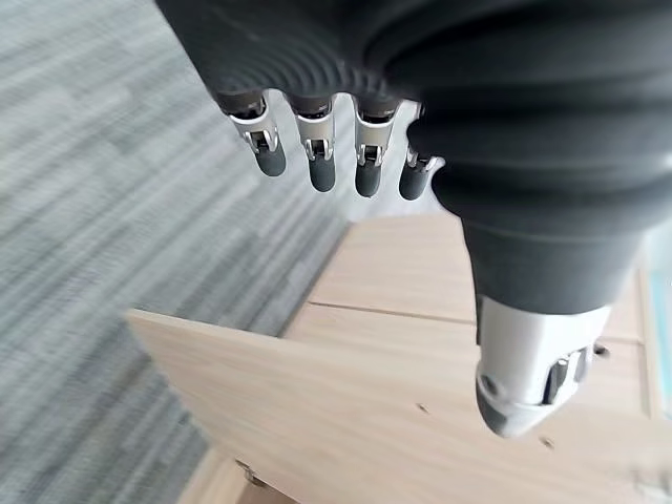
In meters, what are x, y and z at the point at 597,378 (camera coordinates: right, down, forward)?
(0.396, 0.169, 0.515)

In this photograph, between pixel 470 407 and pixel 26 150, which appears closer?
pixel 470 407

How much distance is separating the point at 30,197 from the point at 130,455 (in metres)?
0.489

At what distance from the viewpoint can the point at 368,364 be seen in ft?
0.945

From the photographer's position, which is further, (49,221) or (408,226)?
(408,226)

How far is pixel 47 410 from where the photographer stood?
1.725 ft

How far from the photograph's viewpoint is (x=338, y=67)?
6.7cm

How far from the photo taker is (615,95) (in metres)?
0.040

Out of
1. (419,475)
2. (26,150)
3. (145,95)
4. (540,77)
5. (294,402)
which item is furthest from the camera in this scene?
(145,95)

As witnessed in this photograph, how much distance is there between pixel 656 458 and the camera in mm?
189

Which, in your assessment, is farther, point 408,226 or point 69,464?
point 408,226

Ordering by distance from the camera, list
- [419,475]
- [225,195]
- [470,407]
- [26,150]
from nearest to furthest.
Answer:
[470,407] < [419,475] < [26,150] < [225,195]

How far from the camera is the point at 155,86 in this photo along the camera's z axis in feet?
2.132

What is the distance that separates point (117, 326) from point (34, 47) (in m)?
0.462

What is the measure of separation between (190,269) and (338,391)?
0.528 metres

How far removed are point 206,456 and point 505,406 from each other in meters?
0.844

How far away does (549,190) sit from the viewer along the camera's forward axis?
0.050 meters

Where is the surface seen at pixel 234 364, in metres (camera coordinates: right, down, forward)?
(-0.135, 0.117, 0.406)

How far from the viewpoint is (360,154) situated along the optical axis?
0.164 meters

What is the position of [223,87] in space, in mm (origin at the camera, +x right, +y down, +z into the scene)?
(-31, -47, 85)

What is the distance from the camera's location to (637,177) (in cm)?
4.6

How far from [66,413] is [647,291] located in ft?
3.296

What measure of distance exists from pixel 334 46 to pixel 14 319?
663 millimetres
